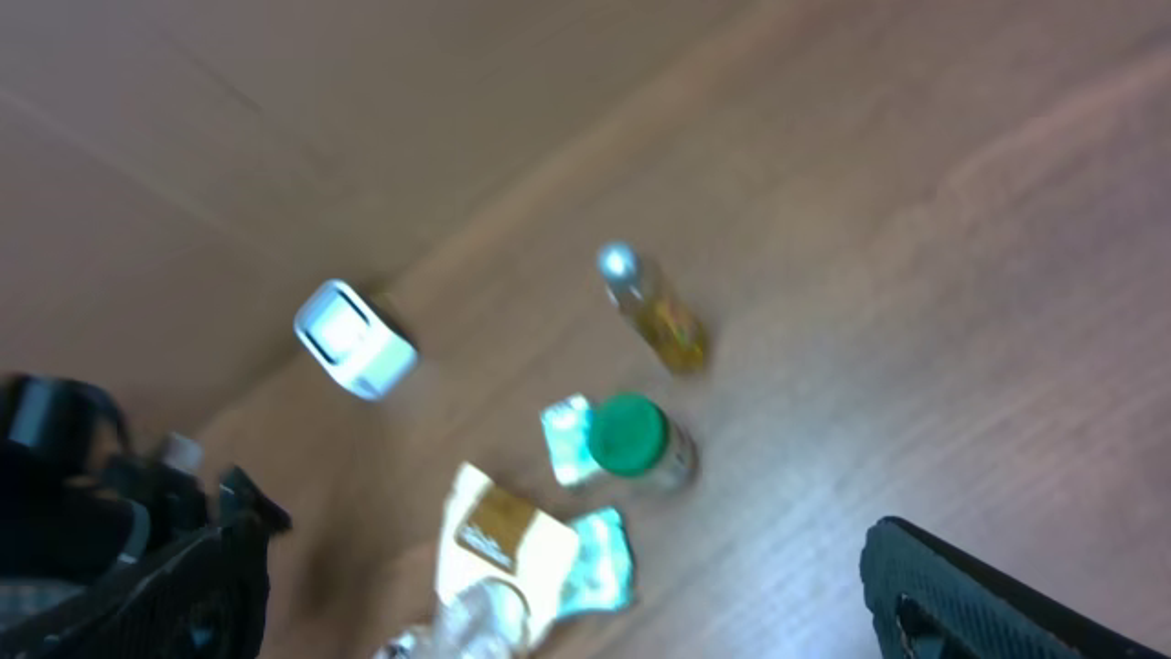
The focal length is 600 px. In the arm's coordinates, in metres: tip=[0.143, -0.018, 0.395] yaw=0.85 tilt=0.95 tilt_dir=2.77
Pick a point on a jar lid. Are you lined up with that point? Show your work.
Jar lid: pixel (628, 423)
Spot straight below the gripper: (822, 593)
Error right in the image ≈ -0.122 m
Error up in the image ≈ 0.124 m
Image right, in the arm's axes = (cos(yaw), sin(yaw)) = (cos(0.85), sin(0.85)) = (0.660, 0.751)
Image up, in the arm's axes = (-sin(yaw), cos(yaw)) = (-0.751, 0.660)
Move = error right × image right + error up × image up = -0.122 × (0.660, 0.751) + 0.124 × (-0.751, 0.660) = (-0.174, -0.010) m
New position = tip + move = (0.143, -0.018) + (-0.174, -0.010) = (-0.031, -0.028) m
Distance to move = √((-0.174)² + (-0.010)²) = 0.174 m
Lined up (within 0.02 m)? 0.174 ≥ 0.02, so no
